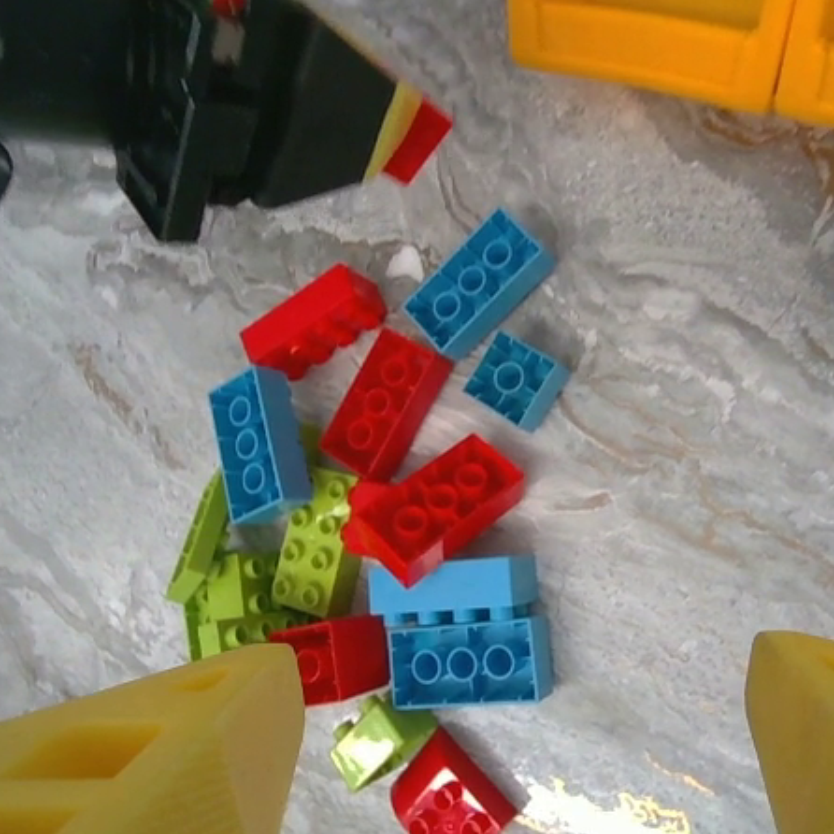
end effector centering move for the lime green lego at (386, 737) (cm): left 5, then down 17
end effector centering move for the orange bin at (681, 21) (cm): right 7, then up 8
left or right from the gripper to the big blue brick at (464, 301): left
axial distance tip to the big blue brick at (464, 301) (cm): 24
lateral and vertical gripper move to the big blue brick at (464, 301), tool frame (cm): left 2, then down 3
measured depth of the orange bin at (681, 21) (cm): 29
